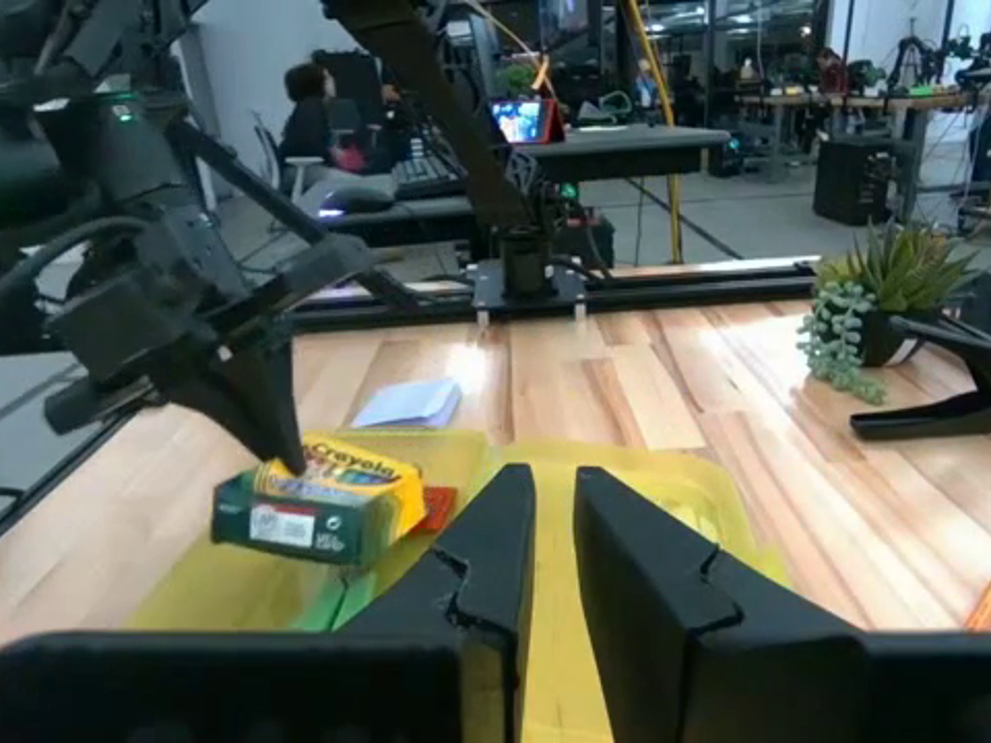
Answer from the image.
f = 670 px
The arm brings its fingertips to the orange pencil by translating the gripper 9.6 inches right, 6.9 inches down and 7.1 inches forward.
